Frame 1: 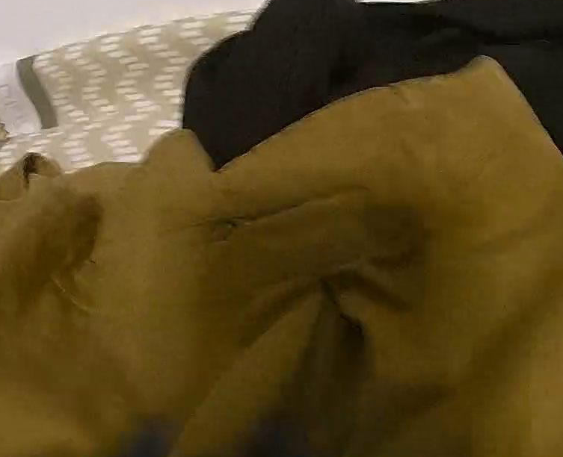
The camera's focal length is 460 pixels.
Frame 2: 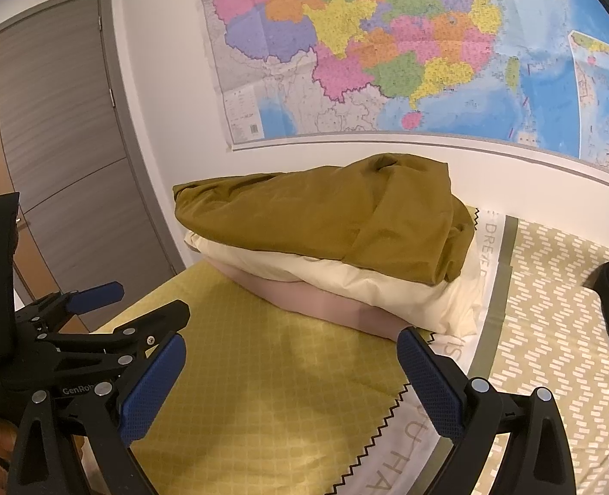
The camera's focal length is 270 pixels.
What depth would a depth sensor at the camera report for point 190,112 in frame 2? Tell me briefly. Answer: 70.7 cm from the camera.
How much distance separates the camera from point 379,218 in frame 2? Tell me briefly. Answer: It's 24.6 cm away.
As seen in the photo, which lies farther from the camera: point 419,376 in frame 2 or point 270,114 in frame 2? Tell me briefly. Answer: I think point 270,114 in frame 2.
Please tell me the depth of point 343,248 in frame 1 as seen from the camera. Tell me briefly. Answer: About 13.1 cm.
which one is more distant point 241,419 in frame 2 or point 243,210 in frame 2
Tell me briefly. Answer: point 243,210 in frame 2
